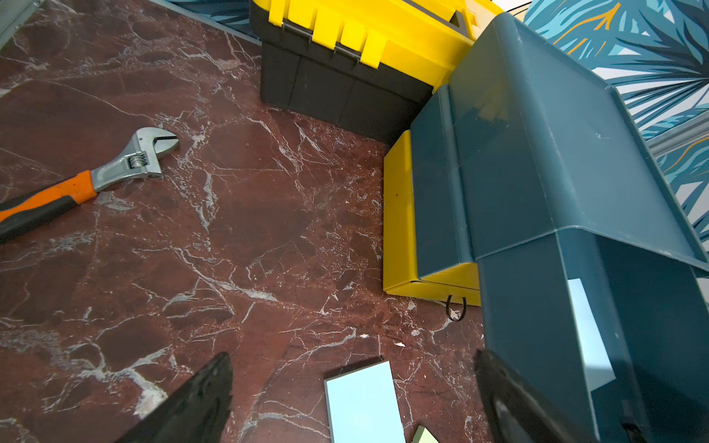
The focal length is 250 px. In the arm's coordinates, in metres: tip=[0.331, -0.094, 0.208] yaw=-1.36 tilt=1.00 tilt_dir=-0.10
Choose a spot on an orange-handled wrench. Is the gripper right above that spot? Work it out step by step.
Orange-handled wrench: at (95, 180)
Spot straight below the gripper: (272, 355)
Offset right in the picture ≈ -0.188 m
Offset up in the picture ≈ 0.145 m
Picture right, in the arm's axes = (cos(yaw), sin(yaw)) = (cos(-1.36), sin(-1.36)) = (0.209, -0.978)
Picture up, in the arm's axes = (-sin(yaw), cos(yaw)) = (0.978, 0.209)
Move = offset right * picture right + offset up * picture up = -0.188 * (0.209, -0.978) + 0.145 * (0.978, 0.209) = (0.103, 0.214) m
New position = tip + move = (0.331, -0.094) + (0.103, 0.214) = (0.434, 0.120) m
Distance to move = sqrt(0.103^2 + 0.214^2) = 0.237 m
Lined up (within 0.02 m)? 0.237 >= 0.02, so no
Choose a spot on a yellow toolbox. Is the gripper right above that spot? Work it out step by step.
Yellow toolbox: at (345, 38)
Spot straight below the gripper: (272, 355)
Offset right in the picture ≈ 0.012 m
Offset up in the picture ≈ 0.278 m
Picture right, in the arm's axes = (cos(yaw), sin(yaw)) = (cos(-1.36), sin(-1.36)) = (0.209, -0.978)
Picture up, in the arm's axes = (-sin(yaw), cos(yaw)) = (0.978, 0.209)
Move = offset right * picture right + offset up * picture up = 0.012 * (0.209, -0.978) + 0.278 * (0.978, 0.209) = (0.274, 0.046) m
New position = tip + move = (0.331, -0.094) + (0.274, 0.046) = (0.605, -0.048) m
Distance to move = sqrt(0.274^2 + 0.046^2) = 0.278 m
Lined up (within 0.02 m)? 0.278 >= 0.02, so no
